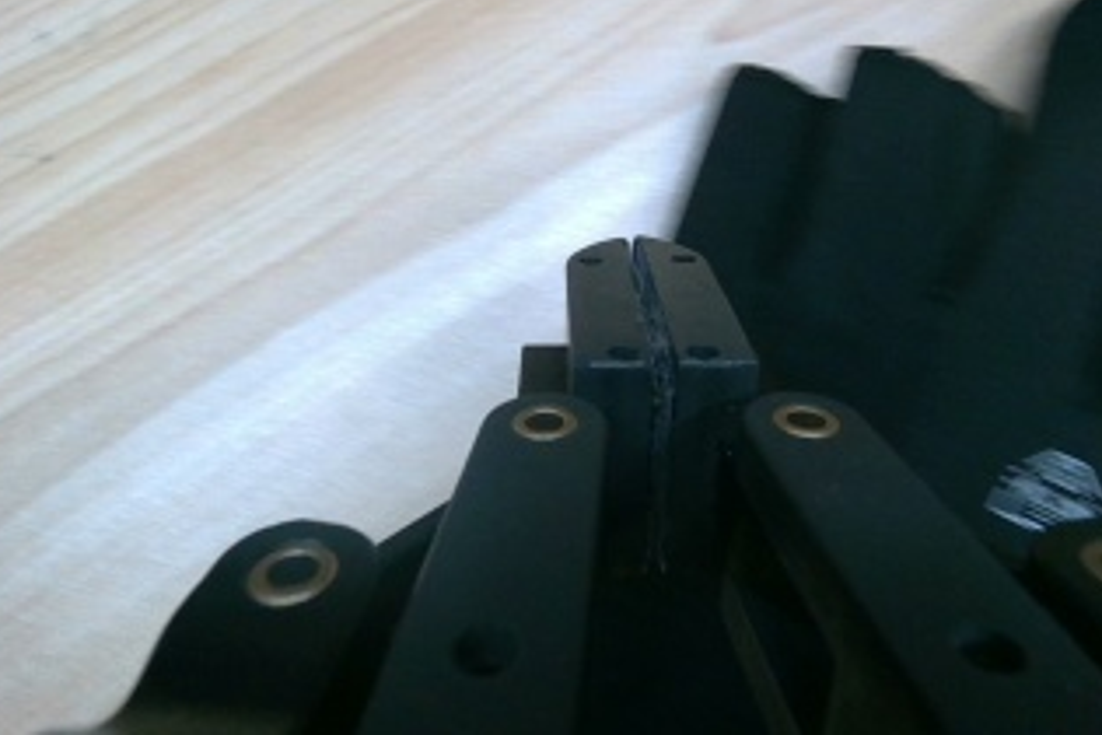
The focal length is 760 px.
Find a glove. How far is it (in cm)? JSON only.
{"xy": [977, 288], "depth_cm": 12.6}
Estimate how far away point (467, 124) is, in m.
0.155
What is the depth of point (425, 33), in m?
0.162
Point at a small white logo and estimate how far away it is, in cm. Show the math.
Pixel: (1047, 491)
Opposite edges: (986, 501), (1096, 479)
Span in the image = sqrt((1096 - 986)**2 + (501 - 479)**2) = 112 px
Physical span ~ 1.6 cm
Depth = focal length * physical span / span in the image = 760 * 1.6 / 112 = 10.9 cm
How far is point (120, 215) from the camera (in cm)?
15.0
